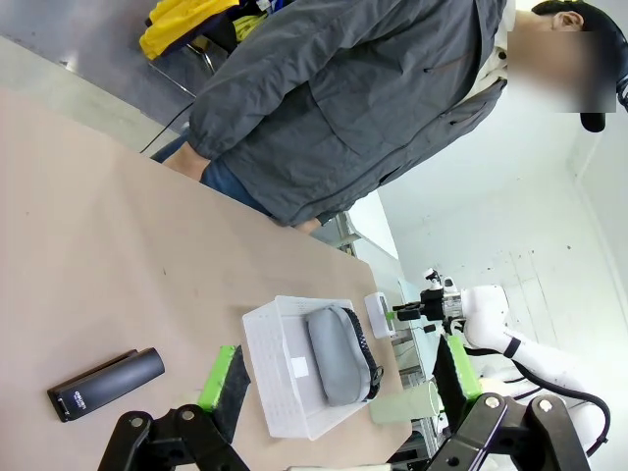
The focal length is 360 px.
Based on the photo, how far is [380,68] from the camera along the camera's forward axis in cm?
52.8

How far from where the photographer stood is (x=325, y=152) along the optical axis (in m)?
0.630

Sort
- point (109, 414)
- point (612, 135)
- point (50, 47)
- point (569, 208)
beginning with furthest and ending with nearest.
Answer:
point (569, 208), point (612, 135), point (50, 47), point (109, 414)

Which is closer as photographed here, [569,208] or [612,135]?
[612,135]

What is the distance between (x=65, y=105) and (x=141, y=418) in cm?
161.5

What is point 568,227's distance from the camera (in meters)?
3.020

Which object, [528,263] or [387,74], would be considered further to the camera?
[528,263]

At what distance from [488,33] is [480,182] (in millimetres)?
3185

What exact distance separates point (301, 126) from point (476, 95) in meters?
0.355

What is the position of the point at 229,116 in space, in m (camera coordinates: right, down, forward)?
(-0.129, -0.189, 0.509)

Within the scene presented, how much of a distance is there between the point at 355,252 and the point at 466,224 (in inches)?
104.92

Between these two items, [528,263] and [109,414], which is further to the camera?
[528,263]

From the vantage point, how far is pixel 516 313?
3064 millimetres

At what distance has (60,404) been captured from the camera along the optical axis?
0.227 meters

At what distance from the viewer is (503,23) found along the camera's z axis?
0.510 meters

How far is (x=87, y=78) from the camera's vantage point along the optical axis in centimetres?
131.8

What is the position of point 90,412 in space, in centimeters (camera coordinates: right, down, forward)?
(-19.4, 14.9, 24.1)

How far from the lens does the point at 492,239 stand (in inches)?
132.97

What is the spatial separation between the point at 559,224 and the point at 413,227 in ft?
5.381

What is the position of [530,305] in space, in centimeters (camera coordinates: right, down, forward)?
(213.3, 63.9, 302.1)

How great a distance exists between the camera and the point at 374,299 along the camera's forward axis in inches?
40.85

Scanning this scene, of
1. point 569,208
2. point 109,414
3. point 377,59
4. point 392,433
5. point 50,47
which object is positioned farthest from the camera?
point 569,208

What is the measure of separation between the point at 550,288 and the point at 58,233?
3758 mm
